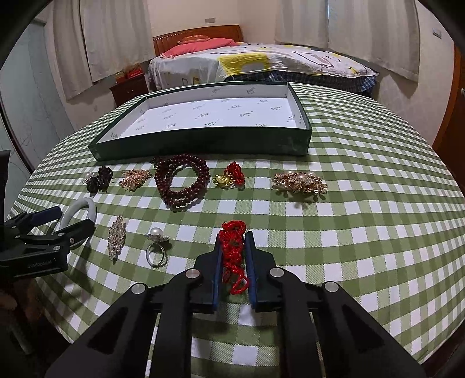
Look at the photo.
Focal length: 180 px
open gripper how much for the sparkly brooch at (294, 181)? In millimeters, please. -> 17 mm
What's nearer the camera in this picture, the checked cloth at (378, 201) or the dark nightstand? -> the checked cloth
